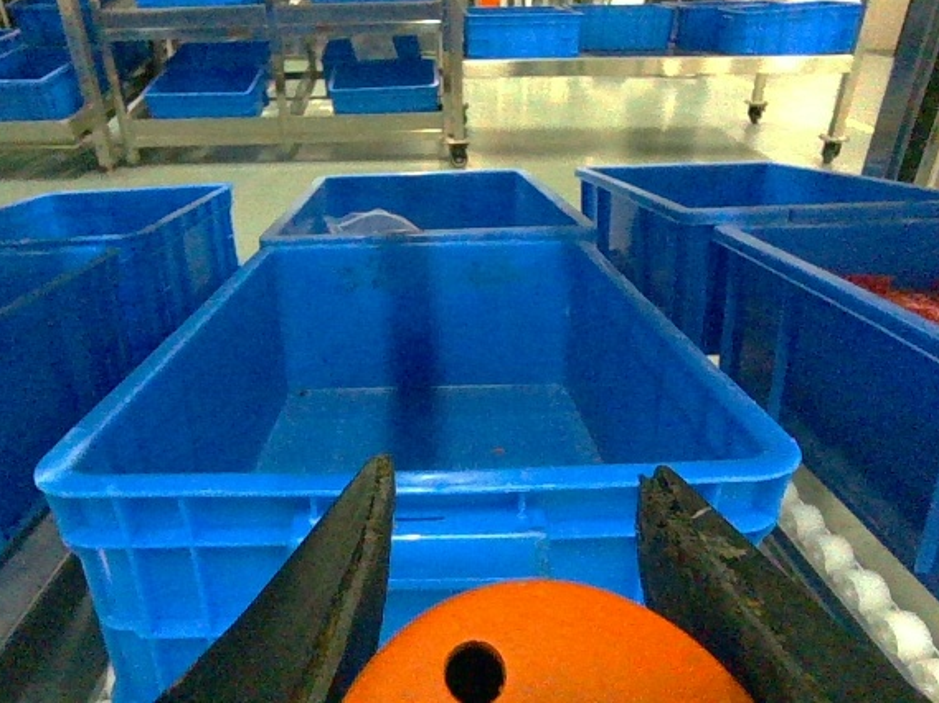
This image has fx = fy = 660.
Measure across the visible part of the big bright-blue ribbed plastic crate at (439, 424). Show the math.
Physical span ≈ 33.4 cm
Endpoints: (51, 507), (713, 367)
Span in pixels = √((713 − 51)² + (507 − 367)²) = 677 px
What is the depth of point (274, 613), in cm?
7.0
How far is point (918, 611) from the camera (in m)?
0.456
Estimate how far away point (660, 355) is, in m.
0.426
